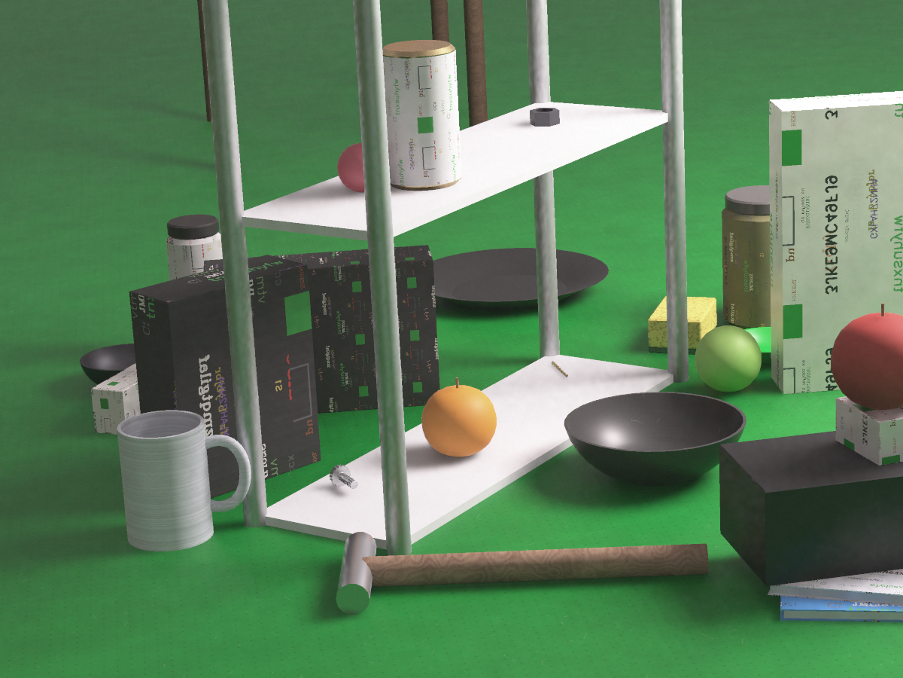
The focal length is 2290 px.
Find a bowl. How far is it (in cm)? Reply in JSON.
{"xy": [654, 432], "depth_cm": 214.8}
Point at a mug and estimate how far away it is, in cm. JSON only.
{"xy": [172, 479], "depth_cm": 195.1}
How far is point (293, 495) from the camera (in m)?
2.060
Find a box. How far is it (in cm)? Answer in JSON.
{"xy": [870, 431], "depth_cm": 181.0}
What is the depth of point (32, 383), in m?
2.446
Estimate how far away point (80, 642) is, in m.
1.796
